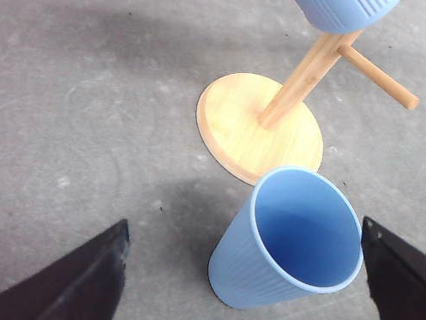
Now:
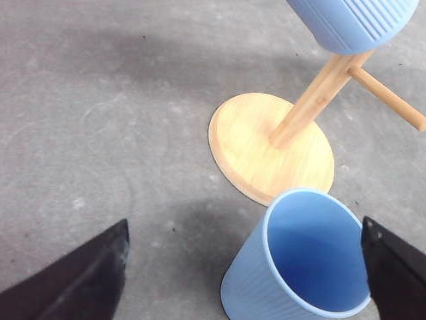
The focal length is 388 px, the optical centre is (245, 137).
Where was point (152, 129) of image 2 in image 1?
[138, 108]
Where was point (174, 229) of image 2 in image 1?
[161, 208]
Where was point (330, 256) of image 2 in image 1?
[317, 234]
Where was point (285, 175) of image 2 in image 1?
[274, 155]
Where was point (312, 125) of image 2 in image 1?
[301, 106]
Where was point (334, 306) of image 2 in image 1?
[321, 281]
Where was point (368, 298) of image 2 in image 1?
[355, 274]
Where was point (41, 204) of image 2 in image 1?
[25, 182]
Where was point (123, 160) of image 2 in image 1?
[108, 139]
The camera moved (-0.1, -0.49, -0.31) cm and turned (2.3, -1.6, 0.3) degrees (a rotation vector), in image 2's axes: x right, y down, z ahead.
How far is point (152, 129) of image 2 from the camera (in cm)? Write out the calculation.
Match in image 1: (138, 108)
Lens distortion: small
With the camera's turn undone = (138, 108) rotated by (-2.3, 1.6, -0.3) degrees = (150, 124)
Shift in y = 124 − 129 = -5 px, too small to triangulate
Estimated depth ≈ 38.8 cm
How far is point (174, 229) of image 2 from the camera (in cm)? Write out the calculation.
Match in image 1: (161, 208)
Lens distortion: small
With the camera's turn undone = (161, 208) rotated by (-2.3, 1.6, -0.3) degrees = (172, 224)
Shift in y = 224 − 229 = -5 px, too small to triangulate
Estimated depth ≈ 33.5 cm
